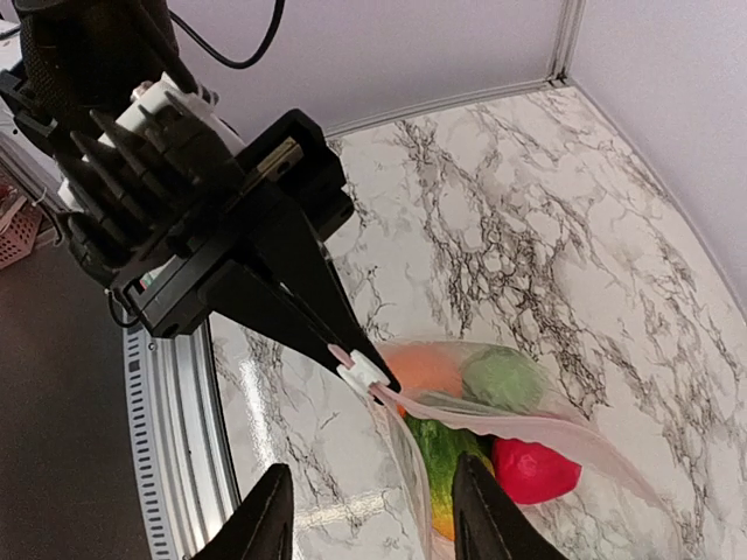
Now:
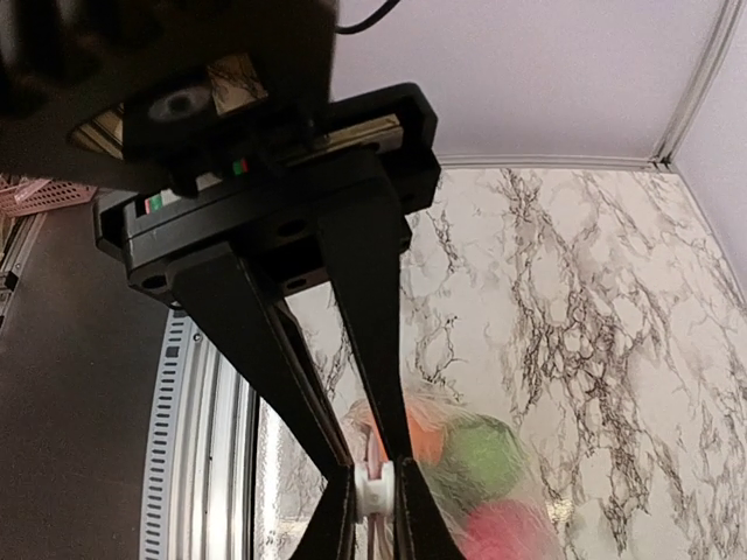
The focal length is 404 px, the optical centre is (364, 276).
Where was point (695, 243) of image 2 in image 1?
[601, 145]
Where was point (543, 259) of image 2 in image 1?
[449, 194]
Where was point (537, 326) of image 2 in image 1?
[455, 256]
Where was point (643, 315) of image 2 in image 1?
[560, 223]
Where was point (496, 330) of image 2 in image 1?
[416, 269]
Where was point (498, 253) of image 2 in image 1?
[405, 199]
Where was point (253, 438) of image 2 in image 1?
[222, 422]
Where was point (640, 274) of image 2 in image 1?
[549, 186]
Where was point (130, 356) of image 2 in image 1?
[98, 381]
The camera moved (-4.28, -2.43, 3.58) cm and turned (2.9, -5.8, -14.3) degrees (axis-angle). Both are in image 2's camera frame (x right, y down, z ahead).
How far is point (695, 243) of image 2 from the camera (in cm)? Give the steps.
In image 1: (601, 145)
Lens distortion: too large to triangulate
Depth ≈ 48.8 cm
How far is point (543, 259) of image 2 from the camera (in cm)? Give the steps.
In image 1: (449, 194)
Lens distortion: too large to triangulate
Depth ≈ 49.4 cm
